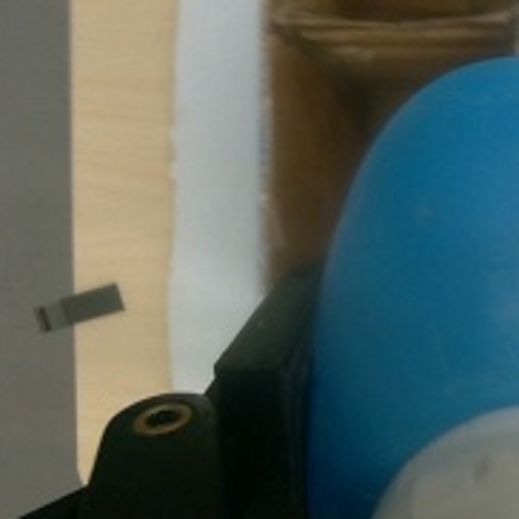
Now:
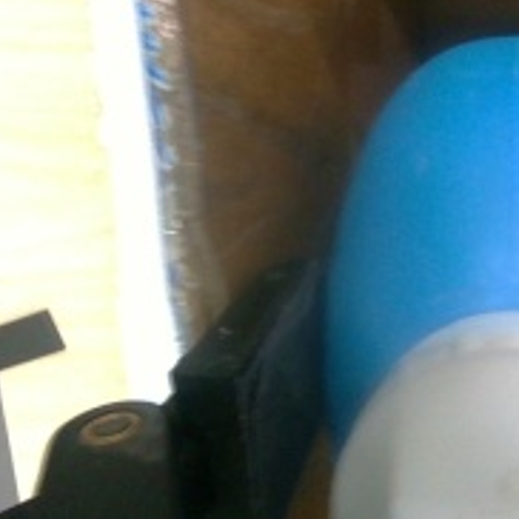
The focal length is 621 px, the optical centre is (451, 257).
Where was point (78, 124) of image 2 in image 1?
[154, 166]
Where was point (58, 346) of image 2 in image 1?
[120, 308]
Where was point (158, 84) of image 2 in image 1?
[262, 145]
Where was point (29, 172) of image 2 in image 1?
[118, 194]
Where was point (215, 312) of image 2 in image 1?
[270, 221]
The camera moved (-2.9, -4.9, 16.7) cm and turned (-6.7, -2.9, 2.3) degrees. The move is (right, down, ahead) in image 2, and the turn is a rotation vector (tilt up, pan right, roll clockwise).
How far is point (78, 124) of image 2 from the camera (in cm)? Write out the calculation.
Same point in image 1: (154, 166)
Lens distortion: small
With the camera's turn undone = (154, 166) rotated by (6.7, 2.9, -2.3) degrees = (181, 105)
Parallax in x = 181 − 78 = 103 px
Pixels from centre = 181 − 451 = -270 px
Depth = (focal length × move right − pixels from centre × move ahead) / parallax = (621 × (-2.9) − (-270) × 16.7) / 103 = (-1800.9 − (-4509)) / 103 = 2708.1 / 103 = 26.3 cm
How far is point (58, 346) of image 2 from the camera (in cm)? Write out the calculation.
Same point in image 1: (120, 308)
Lens distortion: small
With the camera's turn undone = (120, 308) rotated by (6.7, 2.9, -2.3) degrees = (161, 247)
Parallax in x = 161 − 58 = 103 px
Pixels from centre = 161 − 451 = -290 px
Depth = (focal length × move right − pixels from centre × move ahead) / parallax = (621 × (-2.9) − (-290) × 16.7) / 103 = (-1800.9 − (-4843)) / 103 = 3042.1 / 103 = 29.5 cm
